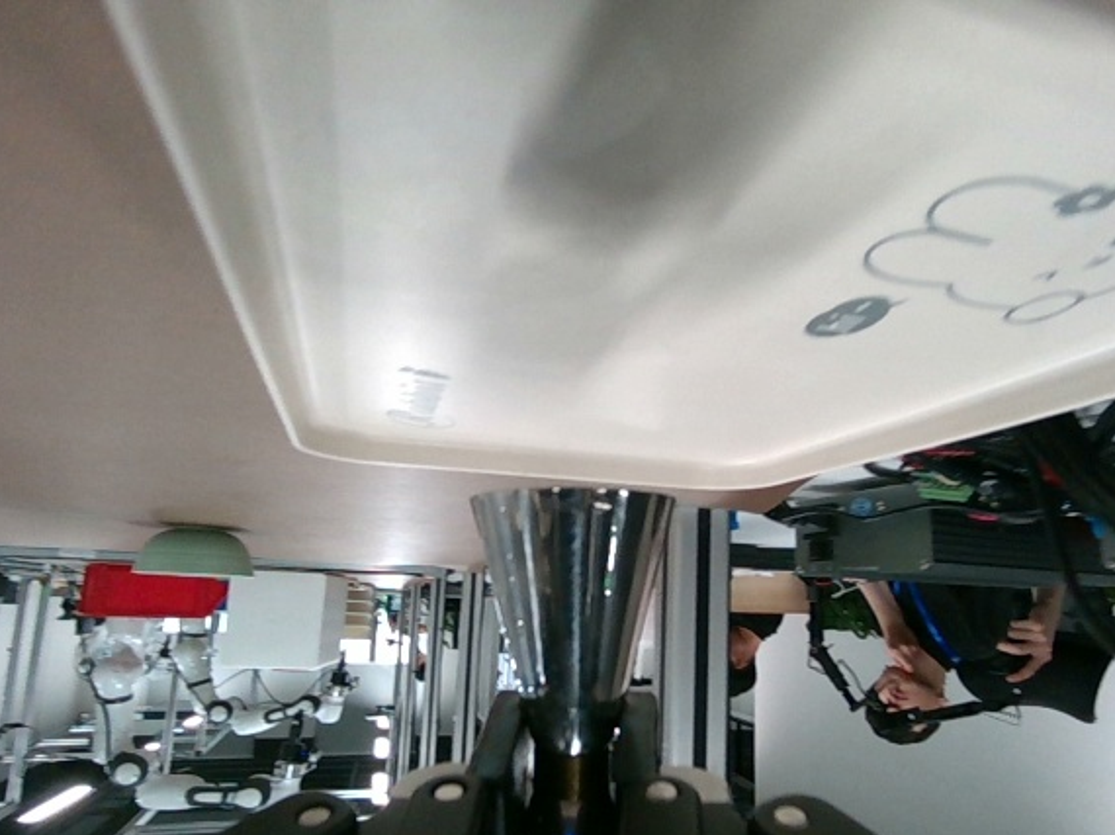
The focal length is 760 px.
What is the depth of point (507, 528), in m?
0.15
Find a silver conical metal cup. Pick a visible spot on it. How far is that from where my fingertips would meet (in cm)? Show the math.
Where the fingertips would meet: at (572, 764), depth ≈ 16.4 cm
Silver conical metal cup: at (572, 552), depth ≈ 14.2 cm
Forward = object depth - fingertip depth = 14.2 - 16.4 = -2.2 cm
Right of the fingertips ≈ 0.1 cm
Down from the fingertips ≈ -4.8 cm
Total distance = sqrt(forward^2 + right^2 + down^2) = sqrt((-2.2)^2 + 0.1^2 + (-4.8)^2) = 5.3 cm
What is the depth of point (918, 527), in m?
0.45
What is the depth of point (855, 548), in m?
0.50
